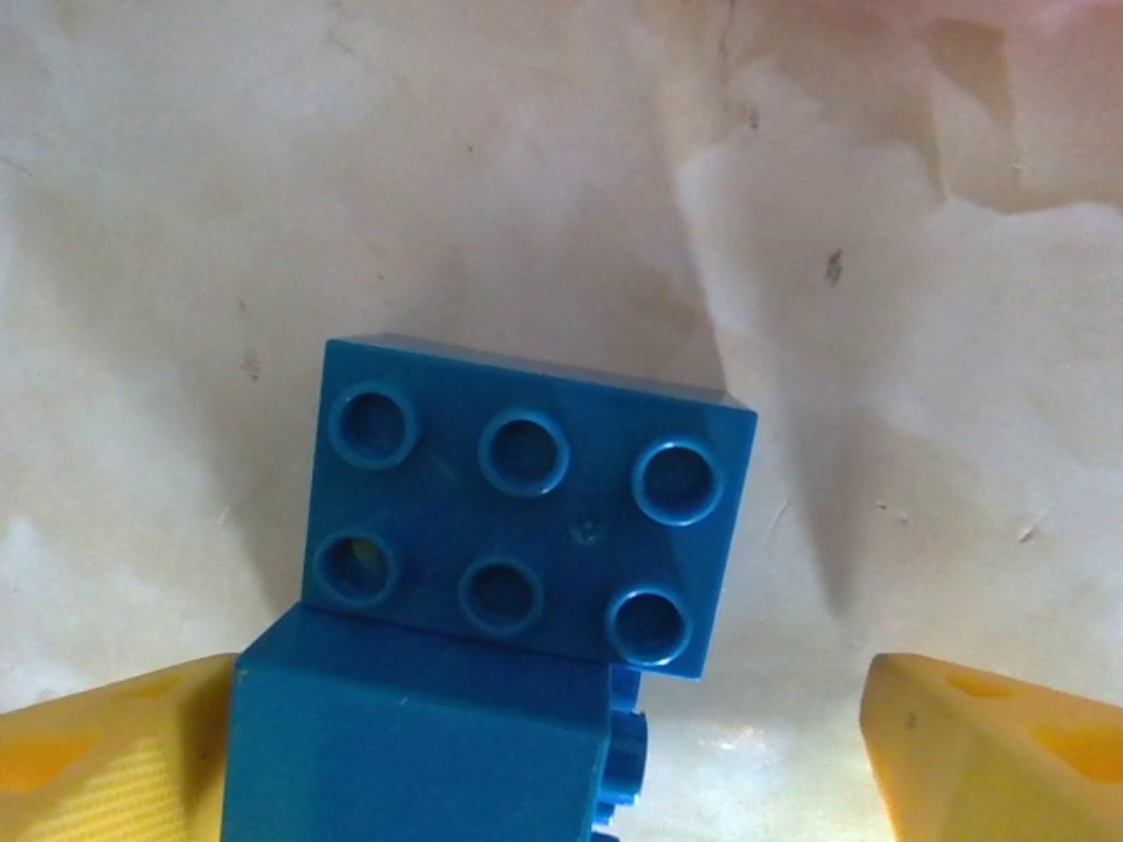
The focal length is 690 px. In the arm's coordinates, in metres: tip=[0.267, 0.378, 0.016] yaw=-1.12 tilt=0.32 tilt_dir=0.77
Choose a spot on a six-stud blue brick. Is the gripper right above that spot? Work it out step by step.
Six-stud blue brick: at (527, 527)
Spot straight below the gripper: (566, 689)
Error right in the picture: about -0.003 m
Error up in the picture: about 0.027 m
Picture right, in the arm's axes = (cos(yaw), sin(yaw)) = (cos(-1.12), sin(-1.12)) = (0.436, -0.900)
Picture up, in the arm's axes = (-sin(yaw), cos(yaw)) = (0.900, 0.436)
Move = error right * picture right + error up * picture up = -0.003 * (0.436, -0.900) + 0.027 * (0.900, 0.436) = (0.023, 0.014) m
Goal = tip + move = (0.267, 0.378) + (0.023, 0.014) = (0.290, 0.392) m
Length of the move = sqrt(0.023^2 + 0.014^2) = 0.027 m
Lined up (within 0.02 m)? 0.027 >= 0.02, so no
